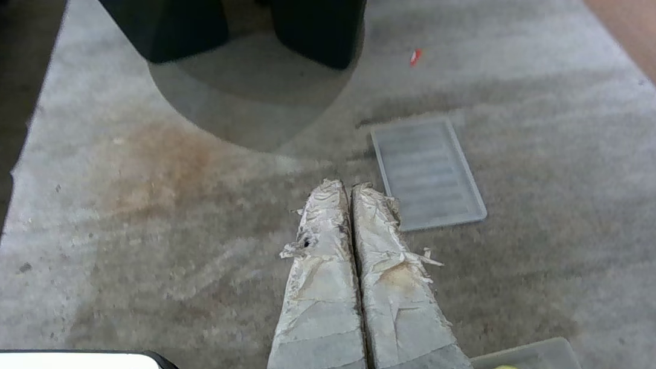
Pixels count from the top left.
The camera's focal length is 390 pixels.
- estimated width of the lid @ column 426, row 173 (mm): 186
- depth reading for the lid @ column 426, row 173 (mm): 824
